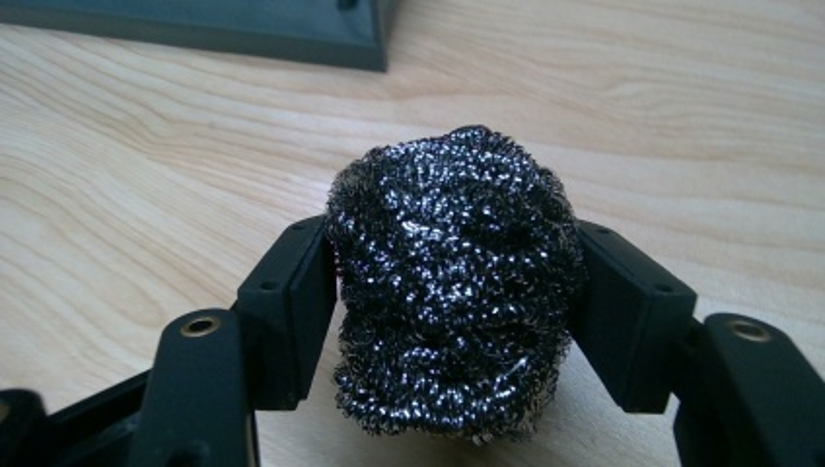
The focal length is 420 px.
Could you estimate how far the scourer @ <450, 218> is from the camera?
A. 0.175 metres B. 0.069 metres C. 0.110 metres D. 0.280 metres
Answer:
B.
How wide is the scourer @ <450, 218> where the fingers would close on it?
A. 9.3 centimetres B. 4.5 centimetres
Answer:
B.
